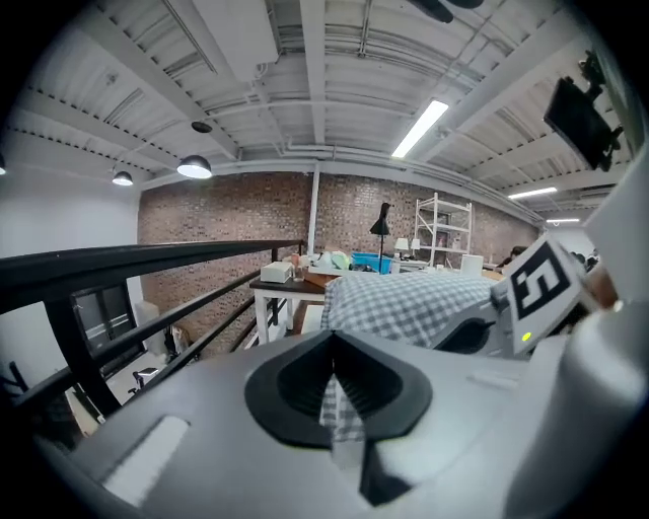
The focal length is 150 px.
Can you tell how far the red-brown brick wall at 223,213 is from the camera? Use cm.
Its depth is about 296 centimetres.
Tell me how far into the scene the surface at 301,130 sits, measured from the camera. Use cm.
Roughly 227 centimetres from the viewpoint.
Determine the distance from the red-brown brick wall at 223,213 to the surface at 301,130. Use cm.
Best guess: 237 centimetres.
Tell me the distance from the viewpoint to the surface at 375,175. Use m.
2.88 metres or so.
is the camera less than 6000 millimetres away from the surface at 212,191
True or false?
true
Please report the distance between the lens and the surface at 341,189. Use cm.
Close to 293 centimetres.
